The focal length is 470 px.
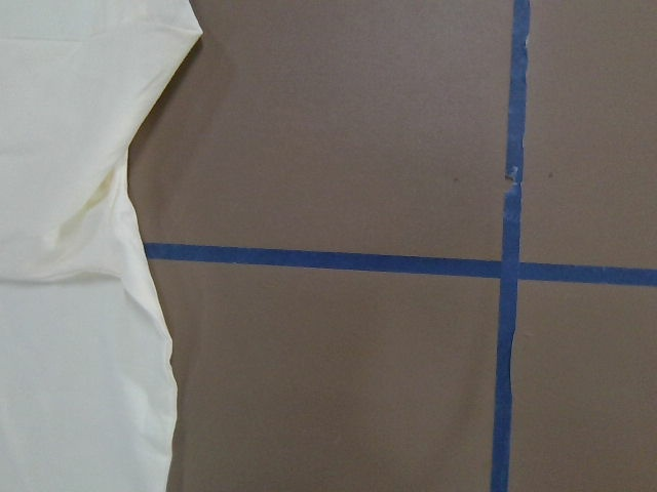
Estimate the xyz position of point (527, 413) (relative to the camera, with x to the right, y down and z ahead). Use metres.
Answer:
(0.114, 0.098, 0.274)

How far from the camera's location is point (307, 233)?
0.937ft

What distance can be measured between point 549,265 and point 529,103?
9.7 cm

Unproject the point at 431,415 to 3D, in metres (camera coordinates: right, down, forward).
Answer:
(0.059, 0.100, 0.277)

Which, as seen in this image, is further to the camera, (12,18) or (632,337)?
(12,18)

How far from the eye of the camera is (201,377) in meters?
0.286

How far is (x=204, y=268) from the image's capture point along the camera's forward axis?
28.8cm

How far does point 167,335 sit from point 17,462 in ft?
0.396

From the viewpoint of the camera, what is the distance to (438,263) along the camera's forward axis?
11.05 inches

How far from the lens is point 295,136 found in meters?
0.289

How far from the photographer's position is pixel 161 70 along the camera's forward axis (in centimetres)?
29.2

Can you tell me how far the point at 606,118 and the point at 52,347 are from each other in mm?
357

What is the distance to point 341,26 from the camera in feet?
0.954

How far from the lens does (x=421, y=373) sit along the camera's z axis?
0.914 feet

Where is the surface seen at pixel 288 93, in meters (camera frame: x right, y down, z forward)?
(-0.025, -0.092, 0.290)

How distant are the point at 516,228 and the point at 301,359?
14.9 centimetres

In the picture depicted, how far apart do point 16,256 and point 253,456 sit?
0.617 feet

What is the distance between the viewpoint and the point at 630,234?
0.903 ft

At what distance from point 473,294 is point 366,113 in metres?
0.126

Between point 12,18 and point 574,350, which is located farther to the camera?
point 12,18
